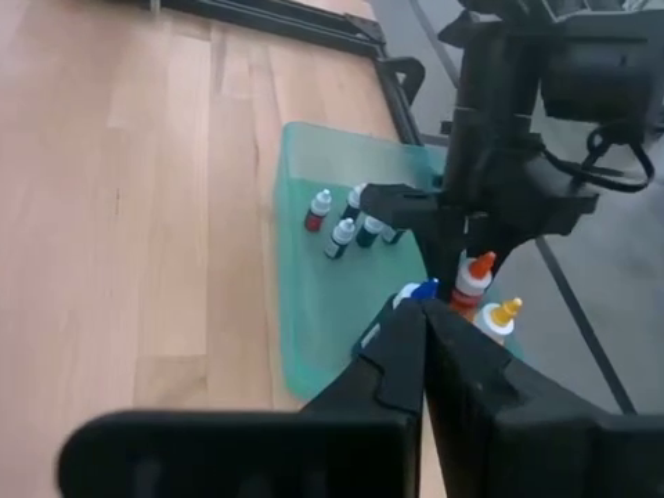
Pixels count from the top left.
How far does the camera sit from the point at (174, 289)? Roughly is fine. Tell me briefly.
=> 367 millimetres.
Estimate the camera's range to the point at (562, 188). Roughly is fine. Tell me briefly.
=> Roughly 284 millimetres from the viewpoint.
I'd like to know the distance between the point at (562, 188) and the point at (174, 289). Roughly is fine. Tell me briefly.
=> approx 298 millimetres
Tell me if the point at (143, 403) is farther away than the point at (656, 383). Return a boolean.
=> False
How much distance separates the camera from the point at (324, 324)? Roughly is fine. Tell me briefly.
=> About 389 millimetres from the camera.
From the viewpoint of this shot, is the point at (296, 161) under 200 millimetres away? Return a boolean.
=> False
Is the point at (522, 264) more than 1000 millimetres from where the picture was taken? Return a boolean.
=> True
